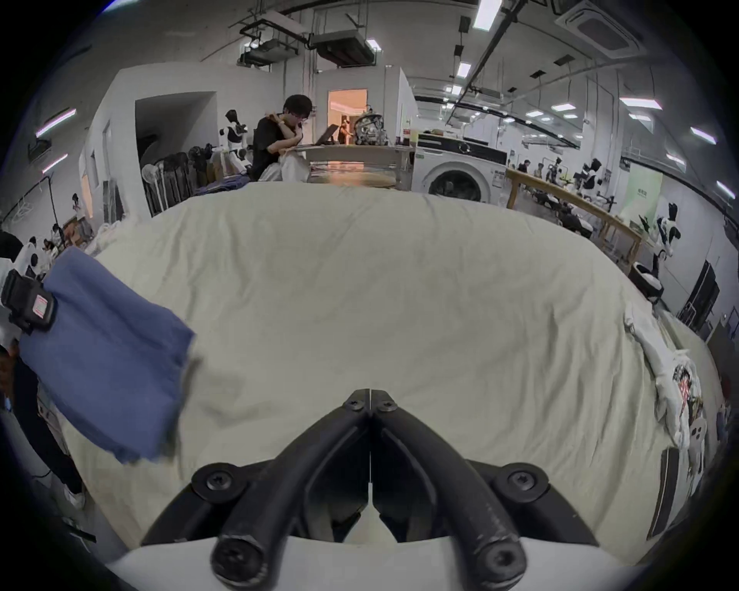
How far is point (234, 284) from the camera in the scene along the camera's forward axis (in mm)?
295

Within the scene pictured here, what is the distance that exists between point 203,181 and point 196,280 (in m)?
4.859

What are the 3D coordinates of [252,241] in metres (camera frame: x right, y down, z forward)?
(-0.242, -0.112, 0.404)

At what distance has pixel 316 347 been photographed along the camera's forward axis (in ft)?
0.748

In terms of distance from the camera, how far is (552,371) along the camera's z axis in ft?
0.653

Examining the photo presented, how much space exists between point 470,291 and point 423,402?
0.636 feet

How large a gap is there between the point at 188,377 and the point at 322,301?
193 mm

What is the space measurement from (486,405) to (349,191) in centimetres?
77.3

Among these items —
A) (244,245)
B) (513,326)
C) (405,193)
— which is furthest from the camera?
(405,193)

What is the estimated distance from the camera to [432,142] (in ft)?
3.541

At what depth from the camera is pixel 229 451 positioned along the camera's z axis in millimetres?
133

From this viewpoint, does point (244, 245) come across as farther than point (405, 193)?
No

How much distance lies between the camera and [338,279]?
31.9 cm

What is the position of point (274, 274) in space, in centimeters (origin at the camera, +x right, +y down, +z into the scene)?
(-14.8, -3.2, 32.0)

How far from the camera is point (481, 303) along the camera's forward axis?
0.292 m

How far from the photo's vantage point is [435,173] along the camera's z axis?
47.24 inches

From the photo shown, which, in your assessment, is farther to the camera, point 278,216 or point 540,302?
point 278,216

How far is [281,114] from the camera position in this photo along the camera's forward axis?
3.943 ft

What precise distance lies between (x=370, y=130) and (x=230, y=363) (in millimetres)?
1663

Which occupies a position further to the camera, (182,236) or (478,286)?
(182,236)

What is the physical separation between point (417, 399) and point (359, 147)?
60.85 inches

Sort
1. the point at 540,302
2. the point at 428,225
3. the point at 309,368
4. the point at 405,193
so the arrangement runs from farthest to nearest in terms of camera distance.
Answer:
the point at 405,193
the point at 428,225
the point at 540,302
the point at 309,368

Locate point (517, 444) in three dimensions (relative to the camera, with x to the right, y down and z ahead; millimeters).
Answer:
(143, 144, 146)
